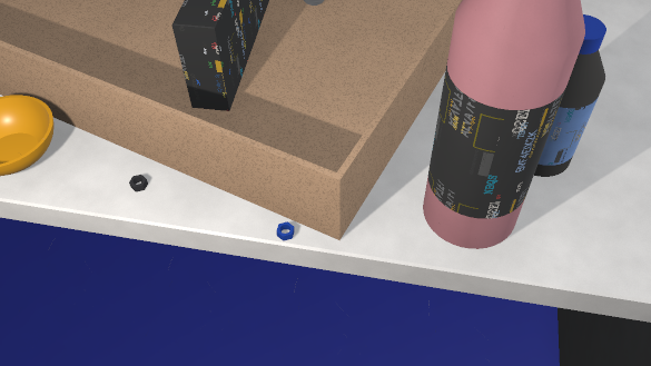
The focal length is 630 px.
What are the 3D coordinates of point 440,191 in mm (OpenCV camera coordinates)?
(85, 7, 469)

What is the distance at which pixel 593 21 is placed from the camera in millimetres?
458

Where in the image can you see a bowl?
[1, 136]

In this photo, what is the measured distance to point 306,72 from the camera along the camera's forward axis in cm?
62.8

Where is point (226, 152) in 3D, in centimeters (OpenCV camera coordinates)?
(-7.7, -2.3, 49.2)

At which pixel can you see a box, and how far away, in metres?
(223,15), 0.540 metres

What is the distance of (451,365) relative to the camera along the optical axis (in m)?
1.36

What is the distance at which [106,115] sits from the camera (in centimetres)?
54.4

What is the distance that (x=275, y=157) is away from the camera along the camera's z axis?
46.4 cm

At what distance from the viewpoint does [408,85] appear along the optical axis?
0.52m

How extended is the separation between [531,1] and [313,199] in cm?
21.5

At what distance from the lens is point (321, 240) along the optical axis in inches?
19.79

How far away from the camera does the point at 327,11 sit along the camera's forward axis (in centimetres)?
69.3

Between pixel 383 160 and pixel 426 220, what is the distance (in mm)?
64

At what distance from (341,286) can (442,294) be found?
237 millimetres
